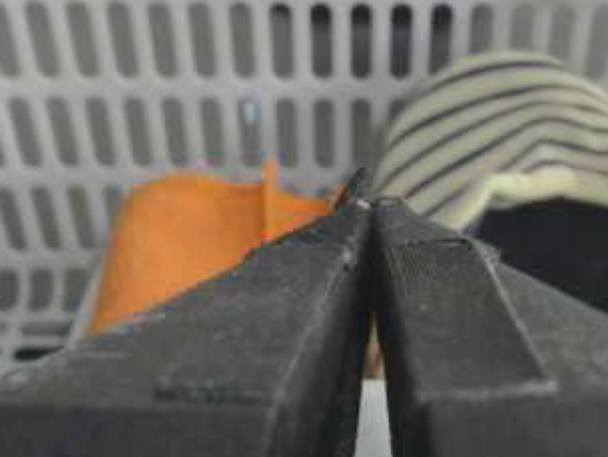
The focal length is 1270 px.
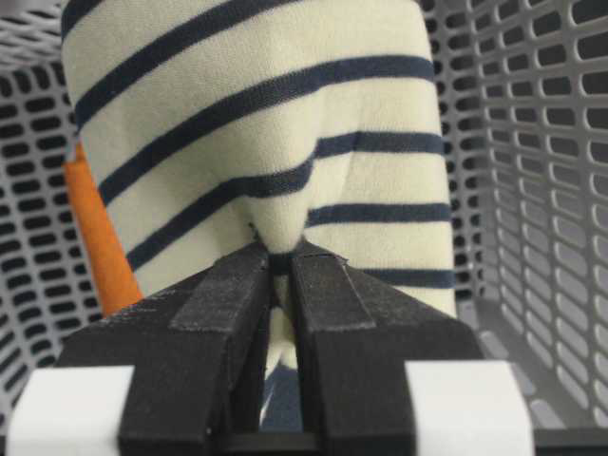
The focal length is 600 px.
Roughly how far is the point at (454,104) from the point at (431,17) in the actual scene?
~0.064m
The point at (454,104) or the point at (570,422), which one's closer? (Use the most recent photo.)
The point at (570,422)
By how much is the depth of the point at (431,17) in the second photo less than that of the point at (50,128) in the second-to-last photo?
0.122m
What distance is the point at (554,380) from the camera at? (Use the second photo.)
~0.353m
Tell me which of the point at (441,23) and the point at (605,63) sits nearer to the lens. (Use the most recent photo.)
The point at (605,63)
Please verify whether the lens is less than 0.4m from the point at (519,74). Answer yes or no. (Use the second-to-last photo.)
No
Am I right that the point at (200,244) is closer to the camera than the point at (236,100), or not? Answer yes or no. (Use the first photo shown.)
Yes
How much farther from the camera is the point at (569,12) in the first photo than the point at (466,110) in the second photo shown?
0.070m
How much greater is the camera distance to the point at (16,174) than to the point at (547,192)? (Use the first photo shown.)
~0.167m
